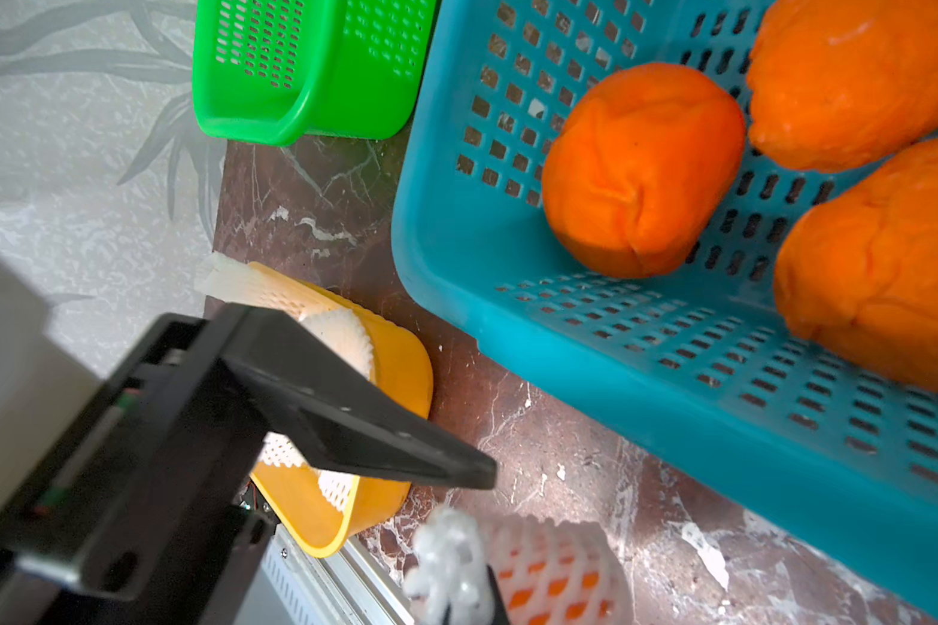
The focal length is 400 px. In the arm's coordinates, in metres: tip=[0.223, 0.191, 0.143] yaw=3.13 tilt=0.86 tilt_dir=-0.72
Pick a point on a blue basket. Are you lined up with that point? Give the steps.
Blue basket: pixel (902, 475)
Where the gripper would land if lowered straight down: (649, 474)
Error right in the picture: about 0.077 m
Error up in the picture: about 0.027 m
Picture right, in the arm's axes = (cos(yaw), sin(yaw)) = (cos(3.13), sin(3.13)) = (-1.000, 0.012)
Picture up, in the arm's axes = (-sin(yaw), cos(yaw)) = (-0.012, -1.000)
Move = error right * picture right + error up * picture up = 0.077 * (-1.000, 0.012) + 0.027 * (-0.012, -1.000) = (-0.077, -0.026) m
Target = tip + move = (0.223, 0.191) + (-0.077, -0.026) = (0.146, 0.165) m
Distance to move = sqrt((-0.077)^2 + (-0.026)^2) = 0.081 m
Lined up (within 0.02 m)? 0.081 >= 0.02, so no
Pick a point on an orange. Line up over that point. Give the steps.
Orange: pixel (643, 161)
Where the gripper would land if lowered straight down: (649, 474)
Error right in the picture: about 0.022 m
Error up in the picture: about 0.111 m
Picture right, in the arm's axes = (cos(yaw), sin(yaw)) = (cos(3.13), sin(3.13)) = (-1.000, 0.012)
Picture up, in the arm's axes = (-sin(yaw), cos(yaw)) = (-0.012, -1.000)
Move = error right * picture right + error up * picture up = 0.022 * (-1.000, 0.012) + 0.111 * (-0.012, -1.000) = (-0.023, -0.111) m
Target = tip + move = (0.223, 0.191) + (-0.023, -0.111) = (0.200, 0.080) m
Distance to move = sqrt((-0.023)^2 + (-0.111)^2) = 0.113 m
Lined up already (within 0.02 m)? 0.113 >= 0.02, so no
